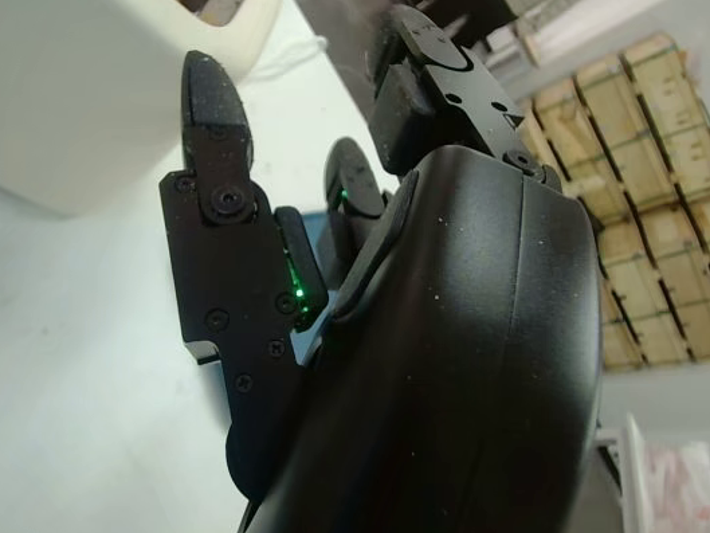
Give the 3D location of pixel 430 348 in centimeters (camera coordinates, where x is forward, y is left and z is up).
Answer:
(6.1, -1.1, -1.2)

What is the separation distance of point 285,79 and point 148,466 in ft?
1.40

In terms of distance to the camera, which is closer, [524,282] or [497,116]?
[524,282]

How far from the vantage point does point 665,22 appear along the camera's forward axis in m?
2.68

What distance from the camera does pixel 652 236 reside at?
2870 mm

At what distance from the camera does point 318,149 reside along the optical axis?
492 millimetres

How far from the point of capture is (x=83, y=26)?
0.418 ft

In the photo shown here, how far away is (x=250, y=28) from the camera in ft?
0.54

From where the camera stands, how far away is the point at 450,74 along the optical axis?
104 millimetres

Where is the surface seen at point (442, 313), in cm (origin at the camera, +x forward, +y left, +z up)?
(6.3, -1.3, -0.7)

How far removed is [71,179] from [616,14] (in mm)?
3644

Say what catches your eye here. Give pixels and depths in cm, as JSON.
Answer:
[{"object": "toaster", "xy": [44, 44], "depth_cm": 13.2}]

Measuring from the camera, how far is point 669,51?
2547mm

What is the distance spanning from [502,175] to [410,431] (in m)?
0.05

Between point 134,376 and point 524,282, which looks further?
point 134,376

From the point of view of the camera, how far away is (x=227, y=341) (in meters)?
0.07

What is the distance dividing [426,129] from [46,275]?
8.69 inches

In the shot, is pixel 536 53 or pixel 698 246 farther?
pixel 536 53
